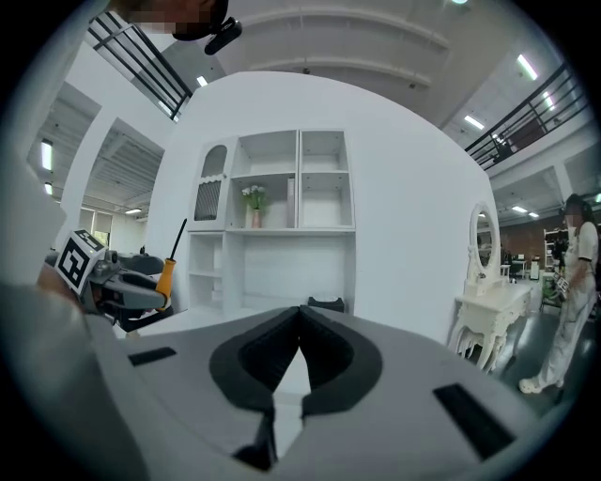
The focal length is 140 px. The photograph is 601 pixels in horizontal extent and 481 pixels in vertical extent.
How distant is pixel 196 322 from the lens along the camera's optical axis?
59.3cm

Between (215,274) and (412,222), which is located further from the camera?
(412,222)

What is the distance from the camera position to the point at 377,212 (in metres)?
0.862

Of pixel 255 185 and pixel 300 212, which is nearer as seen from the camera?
pixel 300 212

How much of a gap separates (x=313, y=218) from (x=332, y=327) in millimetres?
882

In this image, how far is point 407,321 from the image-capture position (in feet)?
2.556

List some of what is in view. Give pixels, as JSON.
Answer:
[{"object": "screwdriver", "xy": [166, 272]}]

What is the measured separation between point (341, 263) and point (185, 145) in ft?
6.313

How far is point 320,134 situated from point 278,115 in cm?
59.2

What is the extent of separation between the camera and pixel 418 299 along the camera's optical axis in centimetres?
78.5

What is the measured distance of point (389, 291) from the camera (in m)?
0.817

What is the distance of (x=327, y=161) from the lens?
948 millimetres

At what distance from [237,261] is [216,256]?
27.3 centimetres

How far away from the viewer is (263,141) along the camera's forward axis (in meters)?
0.828

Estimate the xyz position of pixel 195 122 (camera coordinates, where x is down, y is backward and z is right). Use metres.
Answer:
(-1.348, -1.143, -1.209)

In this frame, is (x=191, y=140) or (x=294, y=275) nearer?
(x=294, y=275)

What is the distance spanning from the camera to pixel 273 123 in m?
0.996

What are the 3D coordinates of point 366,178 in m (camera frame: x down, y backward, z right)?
(-0.412, -0.884, 0.460)
